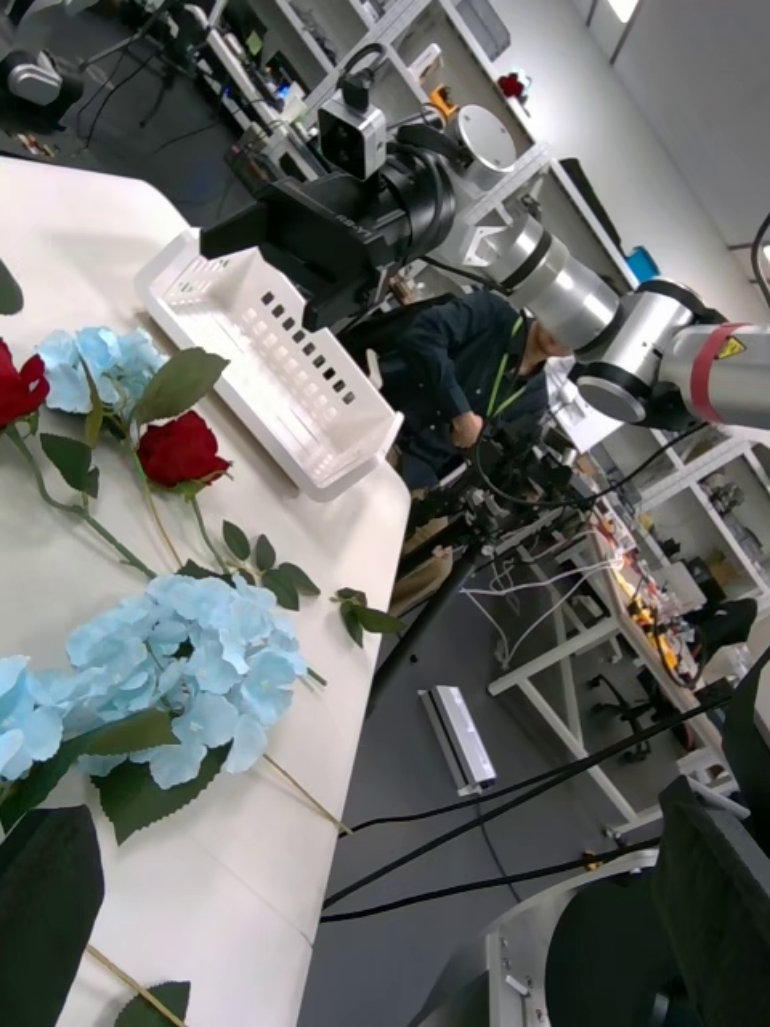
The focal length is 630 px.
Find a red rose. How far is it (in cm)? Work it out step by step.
Location: (188, 446)
Endpoints: (144, 471), (213, 437)
Size in pixels = √((213 - 144)² + (471 - 437)²) = 77 px
Physical size ≈ 7.2 cm
Distance from the camera = focal length × physical size / size in pixels = 630 × 7.2 / 77 = 58.9 cm
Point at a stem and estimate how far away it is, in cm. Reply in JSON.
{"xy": [129, 557], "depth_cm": 52.1}
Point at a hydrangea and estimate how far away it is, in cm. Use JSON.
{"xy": [119, 373], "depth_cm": 55.6}
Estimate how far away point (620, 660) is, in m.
4.186
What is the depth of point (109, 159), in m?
2.913
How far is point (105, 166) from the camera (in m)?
2.817
